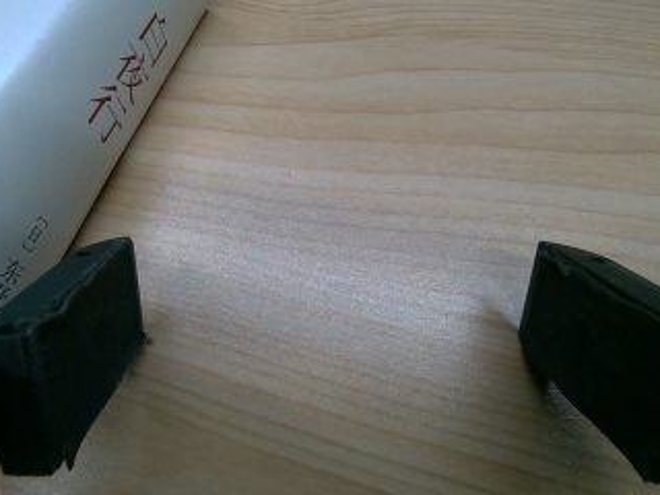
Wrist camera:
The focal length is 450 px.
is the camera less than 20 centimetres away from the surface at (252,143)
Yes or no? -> yes
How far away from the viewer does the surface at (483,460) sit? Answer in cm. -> 9.1 centimetres
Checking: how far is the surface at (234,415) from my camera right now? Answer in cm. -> 9.0 centimetres
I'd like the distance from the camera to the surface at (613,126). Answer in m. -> 0.135 metres
